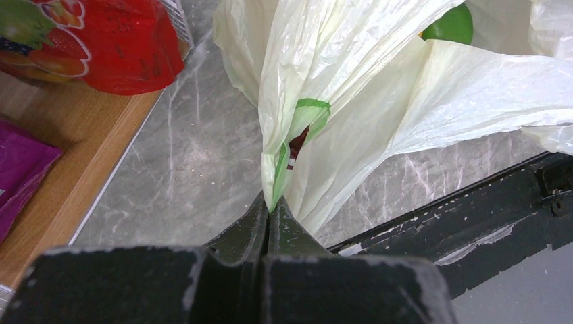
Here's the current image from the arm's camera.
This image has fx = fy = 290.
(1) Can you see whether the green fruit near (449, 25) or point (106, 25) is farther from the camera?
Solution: green fruit near (449, 25)
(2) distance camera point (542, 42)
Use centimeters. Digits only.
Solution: 24.3
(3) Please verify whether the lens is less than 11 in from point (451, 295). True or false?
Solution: False
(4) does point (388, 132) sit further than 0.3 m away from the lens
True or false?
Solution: False
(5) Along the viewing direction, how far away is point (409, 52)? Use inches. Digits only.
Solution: 7.3
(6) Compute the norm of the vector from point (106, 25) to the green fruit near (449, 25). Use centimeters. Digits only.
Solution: 32.0
